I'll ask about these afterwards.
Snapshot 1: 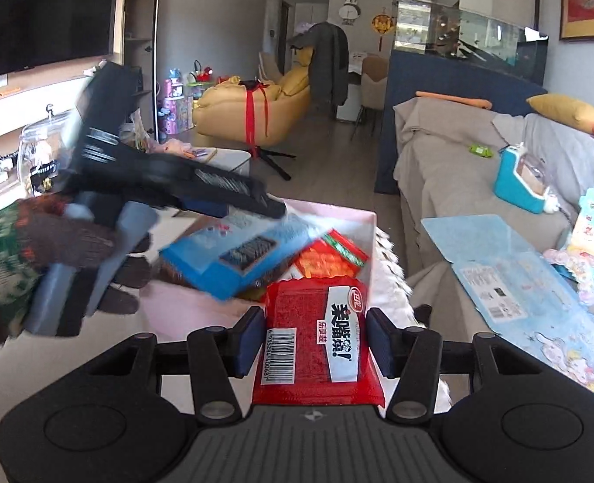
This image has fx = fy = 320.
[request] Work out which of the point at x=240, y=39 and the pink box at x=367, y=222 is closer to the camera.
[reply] pink box at x=367, y=222
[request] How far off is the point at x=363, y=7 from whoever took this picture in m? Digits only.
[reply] 4.16
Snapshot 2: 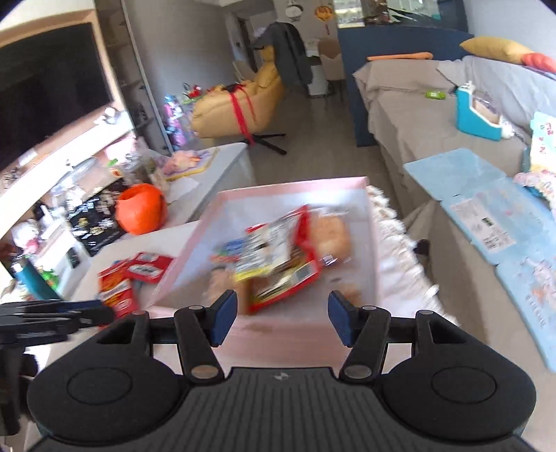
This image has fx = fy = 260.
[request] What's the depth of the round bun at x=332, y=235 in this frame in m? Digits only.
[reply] 0.28
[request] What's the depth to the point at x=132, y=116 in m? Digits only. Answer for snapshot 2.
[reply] 2.11
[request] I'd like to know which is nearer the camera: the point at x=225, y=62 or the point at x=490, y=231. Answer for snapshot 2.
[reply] point at x=490, y=231
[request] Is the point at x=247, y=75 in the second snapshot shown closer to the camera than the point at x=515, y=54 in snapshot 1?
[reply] no
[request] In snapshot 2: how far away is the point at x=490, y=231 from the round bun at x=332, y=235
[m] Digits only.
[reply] 0.34
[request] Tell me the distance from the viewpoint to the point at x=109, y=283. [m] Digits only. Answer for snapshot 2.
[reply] 0.32
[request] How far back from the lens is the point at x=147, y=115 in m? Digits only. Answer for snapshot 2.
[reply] 2.30
